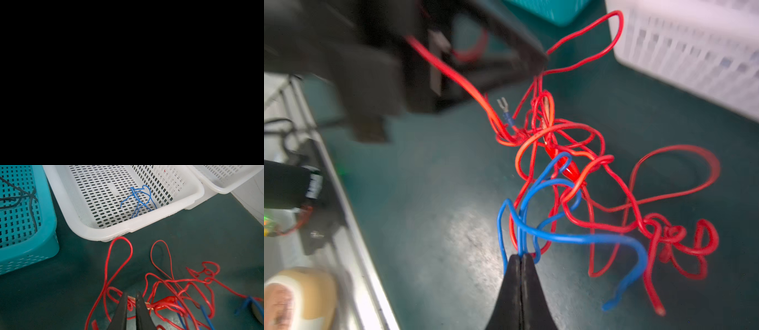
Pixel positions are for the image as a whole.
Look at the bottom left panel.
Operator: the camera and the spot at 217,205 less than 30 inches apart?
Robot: Yep.
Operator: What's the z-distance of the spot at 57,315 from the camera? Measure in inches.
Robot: 6.3 inches.
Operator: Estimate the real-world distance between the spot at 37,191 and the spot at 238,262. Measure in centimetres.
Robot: 47.0 centimetres.
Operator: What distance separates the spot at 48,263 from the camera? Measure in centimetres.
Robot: 18.1 centimetres.
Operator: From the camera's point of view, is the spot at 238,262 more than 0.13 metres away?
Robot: Yep.
